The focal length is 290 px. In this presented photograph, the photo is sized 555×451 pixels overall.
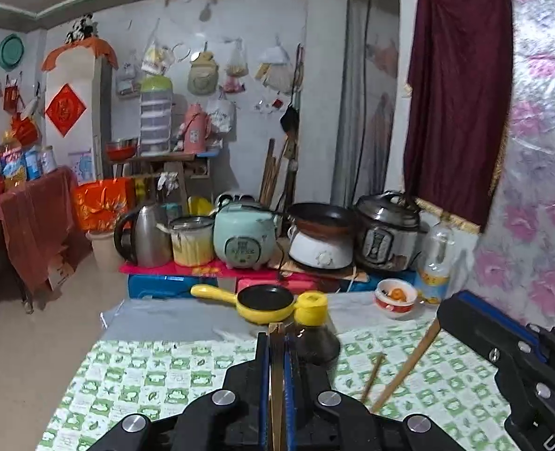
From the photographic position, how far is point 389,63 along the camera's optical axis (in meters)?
1.959

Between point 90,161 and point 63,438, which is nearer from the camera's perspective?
point 63,438

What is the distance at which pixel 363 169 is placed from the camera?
1925 mm

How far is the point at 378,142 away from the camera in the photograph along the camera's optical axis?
76.11 inches

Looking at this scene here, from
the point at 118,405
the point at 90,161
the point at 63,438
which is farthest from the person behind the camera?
the point at 90,161

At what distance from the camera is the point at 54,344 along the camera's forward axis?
1.053 metres

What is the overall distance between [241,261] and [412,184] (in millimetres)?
728

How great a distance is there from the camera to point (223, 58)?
206.0 centimetres

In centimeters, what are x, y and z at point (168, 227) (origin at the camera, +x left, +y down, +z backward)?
(36.9, -0.2, -93.0)

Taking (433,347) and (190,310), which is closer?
(433,347)

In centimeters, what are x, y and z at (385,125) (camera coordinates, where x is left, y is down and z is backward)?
(-79.3, -76.8, -197.4)

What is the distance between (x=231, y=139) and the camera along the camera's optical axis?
7.616 ft

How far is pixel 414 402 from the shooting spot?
41.7cm

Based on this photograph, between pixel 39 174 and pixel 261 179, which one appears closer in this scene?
pixel 39 174

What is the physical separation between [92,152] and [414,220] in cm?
221.0

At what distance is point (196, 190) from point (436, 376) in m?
2.026

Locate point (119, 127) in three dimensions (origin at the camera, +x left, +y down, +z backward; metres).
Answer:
(1.340, -0.893, -2.134)

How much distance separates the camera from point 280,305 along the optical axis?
2.303ft

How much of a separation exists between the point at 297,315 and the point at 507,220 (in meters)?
0.666

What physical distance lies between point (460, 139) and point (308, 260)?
0.669 meters

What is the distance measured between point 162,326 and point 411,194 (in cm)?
100.2

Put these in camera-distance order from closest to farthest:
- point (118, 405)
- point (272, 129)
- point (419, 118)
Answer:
1. point (118, 405)
2. point (419, 118)
3. point (272, 129)

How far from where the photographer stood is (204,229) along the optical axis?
0.952m
